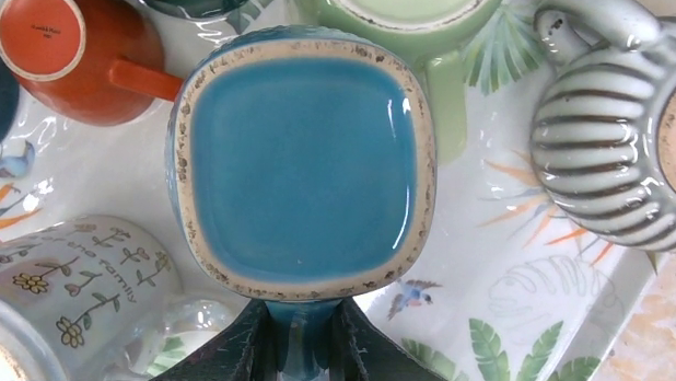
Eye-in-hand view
If the arm adds an item to the left end of the row formed by the blue mug at [302, 148] and the small orange mug at [77, 43], which one does it go next to, the small orange mug at [77, 43] or the blue mug at [302, 148]?
the small orange mug
If the box drawn around the blue mug at [302, 148] is expanded until it covers the small orange mug at [77, 43] too, which vertical edge of the box stays where it was, the right or left one?
right
If the camera may only move in a straight line, which of the blue mug at [302, 148] or the small orange mug at [77, 43] is the longer trip to bump?
the small orange mug
Suppose a sound pulse were emitted from the camera. Which would it hit sooner, the blue mug at [302, 148] or the small orange mug at [77, 43]?
the blue mug
